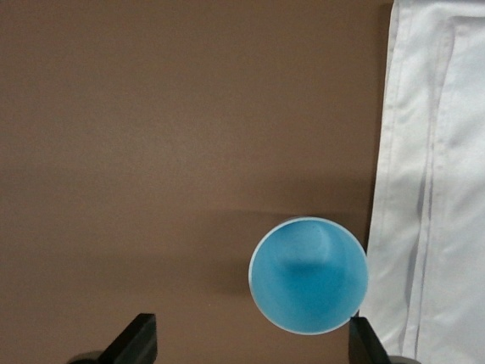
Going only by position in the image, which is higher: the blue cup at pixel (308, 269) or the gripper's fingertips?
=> The blue cup at pixel (308, 269) is higher in the image.
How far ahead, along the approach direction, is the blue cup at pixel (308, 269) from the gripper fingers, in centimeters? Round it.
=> Something like 12 cm.
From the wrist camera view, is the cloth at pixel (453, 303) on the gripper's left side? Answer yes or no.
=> No.
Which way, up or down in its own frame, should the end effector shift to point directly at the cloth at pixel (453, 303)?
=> You'd move down.
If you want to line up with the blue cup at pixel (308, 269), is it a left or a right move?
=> Right, I think.
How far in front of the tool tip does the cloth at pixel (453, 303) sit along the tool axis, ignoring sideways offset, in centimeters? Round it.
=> 12 cm.
